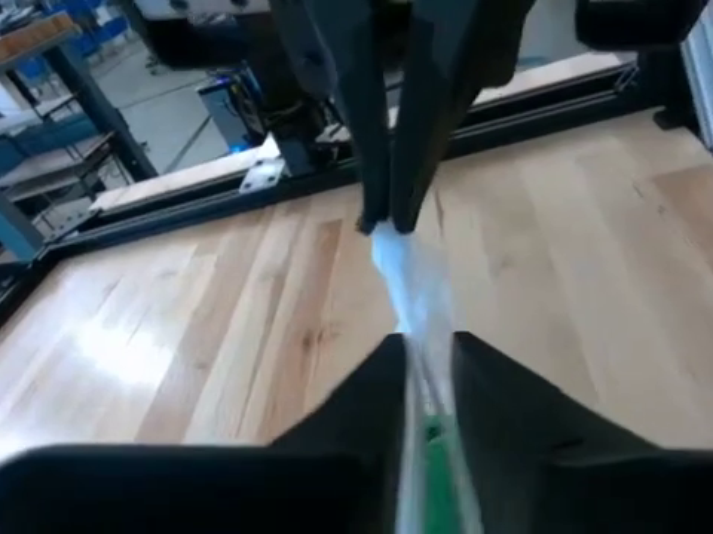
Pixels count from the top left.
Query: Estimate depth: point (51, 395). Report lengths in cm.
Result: About 43.6 centimetres.
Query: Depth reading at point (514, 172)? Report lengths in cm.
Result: Estimated at 44.6 centimetres.
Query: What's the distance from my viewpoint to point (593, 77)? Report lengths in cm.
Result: The depth is 48.4 centimetres.
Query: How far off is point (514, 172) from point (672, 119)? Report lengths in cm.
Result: The distance is about 14.5 centimetres.
